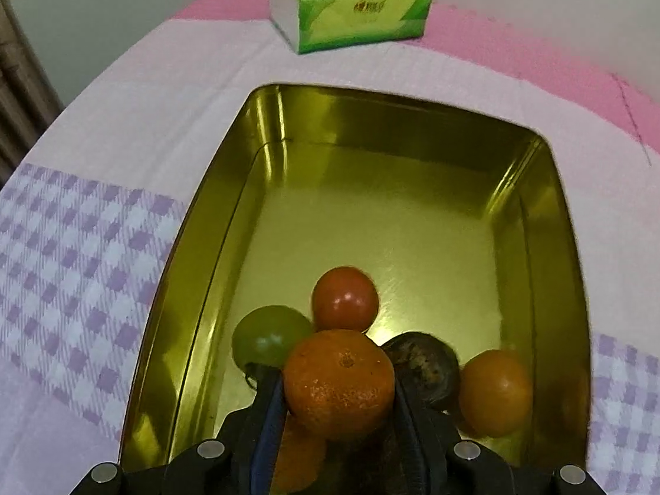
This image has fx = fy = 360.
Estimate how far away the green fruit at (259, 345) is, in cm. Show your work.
True size ≈ 3.3 cm
Opposite edges: (238, 367), (296, 309)
Size in pixels = √((296 - 238)² + (367 - 309)²) = 82 px
Depth = focal length · true size / size in pixels = 360 · 3.3 / 82 = 14.5 cm
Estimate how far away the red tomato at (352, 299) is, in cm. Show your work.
True size ≈ 2.9 cm
Opposite edges: (311, 298), (379, 300)
Size in pixels = √((379 - 311)² + (300 - 298)²) = 68 px
Depth = focal length · true size / size in pixels = 360 · 2.9 / 68 = 15.4 cm
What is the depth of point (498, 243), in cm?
19.4
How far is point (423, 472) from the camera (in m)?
0.072
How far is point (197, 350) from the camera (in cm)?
16.0
